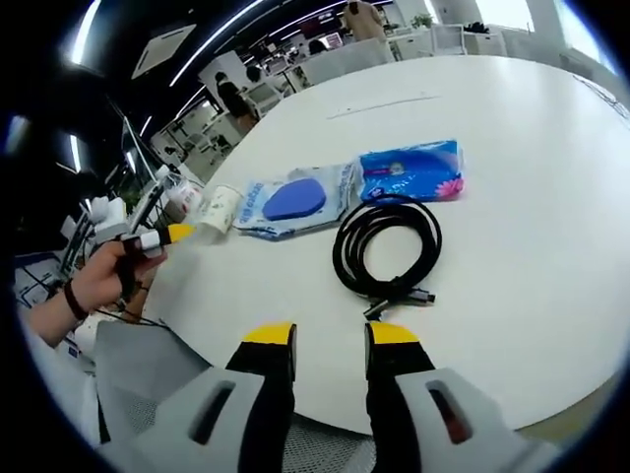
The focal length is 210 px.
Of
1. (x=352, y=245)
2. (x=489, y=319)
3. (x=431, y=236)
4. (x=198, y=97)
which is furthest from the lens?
(x=198, y=97)

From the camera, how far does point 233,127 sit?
3.424 metres

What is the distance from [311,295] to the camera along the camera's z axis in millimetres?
212

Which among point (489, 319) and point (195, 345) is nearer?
point (489, 319)

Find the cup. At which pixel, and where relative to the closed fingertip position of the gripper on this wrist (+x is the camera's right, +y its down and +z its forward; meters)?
[221,208], offset (-0.192, -0.096, 0.210)

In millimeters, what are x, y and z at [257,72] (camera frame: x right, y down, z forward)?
(-861, -2058, 2018)

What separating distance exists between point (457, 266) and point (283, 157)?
16.23 inches

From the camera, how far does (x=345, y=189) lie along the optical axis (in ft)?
0.819

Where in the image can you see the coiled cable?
(387,246)

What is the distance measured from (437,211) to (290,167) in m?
0.296

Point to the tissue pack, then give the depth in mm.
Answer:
[411,170], 238 mm

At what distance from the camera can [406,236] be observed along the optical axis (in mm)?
202

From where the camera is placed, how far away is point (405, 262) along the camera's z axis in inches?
7.36

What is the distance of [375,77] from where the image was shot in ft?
2.002

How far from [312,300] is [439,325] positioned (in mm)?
127

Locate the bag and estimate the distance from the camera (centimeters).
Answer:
[294, 202], 30.2 centimeters

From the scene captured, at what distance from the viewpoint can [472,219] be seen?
176 mm

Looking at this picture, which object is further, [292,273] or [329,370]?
[292,273]

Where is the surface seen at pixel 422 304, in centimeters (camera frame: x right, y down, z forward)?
(8.5, 6.3, 15.6)

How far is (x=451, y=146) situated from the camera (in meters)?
0.199

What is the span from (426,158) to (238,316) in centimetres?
31.0
